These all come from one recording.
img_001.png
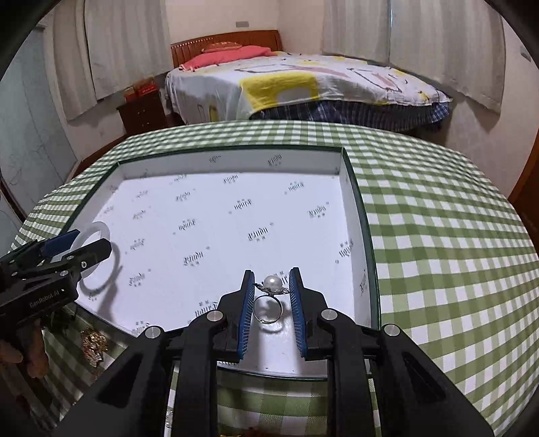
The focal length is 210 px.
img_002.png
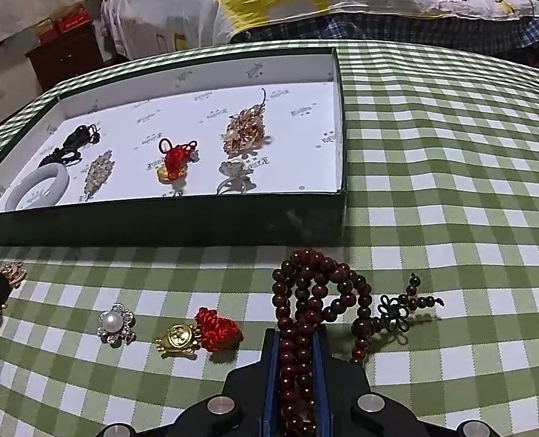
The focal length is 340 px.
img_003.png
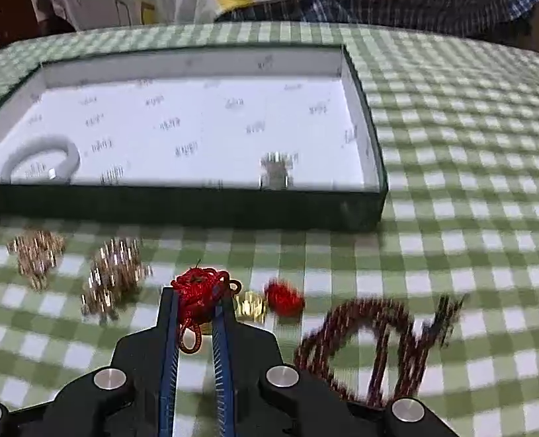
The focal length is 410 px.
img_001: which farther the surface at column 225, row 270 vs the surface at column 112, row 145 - The surface at column 112, row 145.
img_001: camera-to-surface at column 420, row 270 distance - 14.0 centimeters.
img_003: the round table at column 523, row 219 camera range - 24.6 centimeters.
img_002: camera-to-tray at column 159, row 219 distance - 16.8 centimeters.
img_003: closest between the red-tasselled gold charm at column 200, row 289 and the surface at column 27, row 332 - The red-tasselled gold charm at column 200, row 289.
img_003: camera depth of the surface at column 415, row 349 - 18.1 centimeters.
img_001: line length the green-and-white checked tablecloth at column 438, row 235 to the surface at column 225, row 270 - 20.7 centimeters.
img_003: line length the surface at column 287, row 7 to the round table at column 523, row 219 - 56.8 centimeters.
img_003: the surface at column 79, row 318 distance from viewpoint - 19.7 centimeters.
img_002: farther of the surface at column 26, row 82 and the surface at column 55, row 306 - The surface at column 26, row 82.
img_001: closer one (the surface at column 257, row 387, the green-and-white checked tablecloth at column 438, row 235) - The surface at column 257, row 387.
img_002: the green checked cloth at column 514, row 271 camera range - 14.1 centimeters.
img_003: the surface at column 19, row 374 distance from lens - 16.9 centimeters.
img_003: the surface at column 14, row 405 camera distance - 15.7 centimeters.
